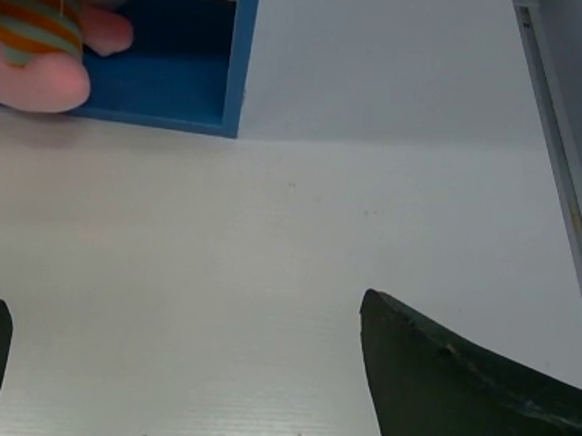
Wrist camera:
In the left-right direction, the plush @ (19, 40) is displaced from the claw by 11 cm to the left.
Looking down the gripper's axis, the fingertips are behind the plush @ (19, 40) by 26 cm.
